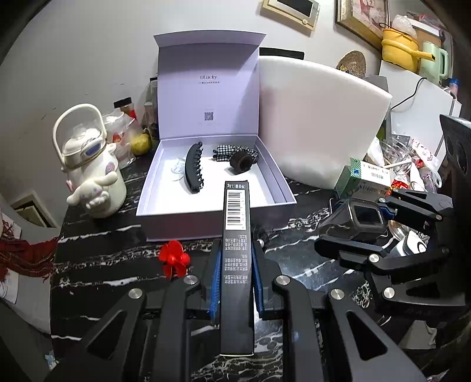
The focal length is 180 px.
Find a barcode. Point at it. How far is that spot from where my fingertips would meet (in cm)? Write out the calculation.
Where the fingertips would meet: at (234, 245), depth: about 13.1 cm
Barcode: at (235, 209), depth: about 12.0 cm
Forward = object depth - fingertip depth = 12.0 - 13.1 = -1.1 cm
Right of the fingertips: about 0.1 cm
Down from the fingertips: about -2.7 cm
Straight-line distance = sqrt(forward^2 + right^2 + down^2) = sqrt((-1.1)^2 + 0.1^2 + (-2.7)^2) = 2.9 cm
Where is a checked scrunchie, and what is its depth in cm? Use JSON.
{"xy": [227, 153], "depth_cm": 39.2}
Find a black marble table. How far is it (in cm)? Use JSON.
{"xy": [97, 264], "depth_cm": 20.7}
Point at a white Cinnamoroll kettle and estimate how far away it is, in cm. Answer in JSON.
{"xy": [91, 173], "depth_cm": 20.4}
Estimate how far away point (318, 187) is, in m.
0.366
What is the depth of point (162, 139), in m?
0.366
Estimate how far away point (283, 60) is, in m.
0.255
